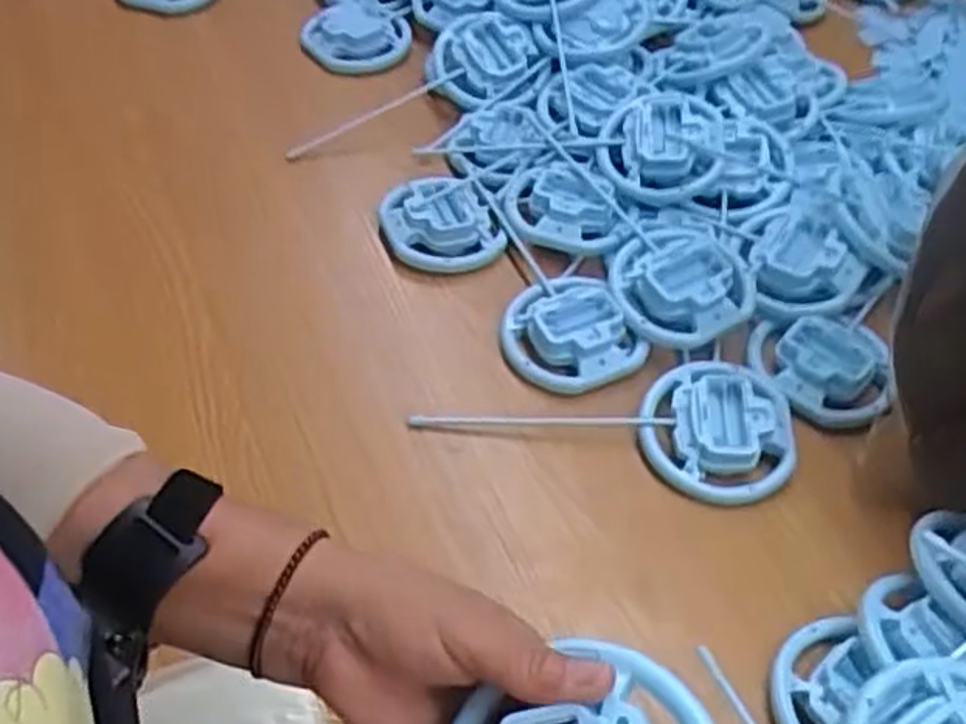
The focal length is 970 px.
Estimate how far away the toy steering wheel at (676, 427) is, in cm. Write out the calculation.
Endpoints: (407, 427), (793, 427)
Physical span ≈ 25.4 cm
Span in pixels = 793 − 407 = 386 px
Distance = focal length × physical span ÷ span in pixels = 970 × 25.4 ÷ 386 = 63.8 cm
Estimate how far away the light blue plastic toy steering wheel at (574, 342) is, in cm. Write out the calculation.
Endpoints: (500, 344), (649, 344)
Physical span ≈ 10.7 cm
Span in pixels = 649 − 500 = 149 px
Distance = focal length × physical span ÷ span in pixels = 970 × 10.7 ÷ 149 = 69.7 cm
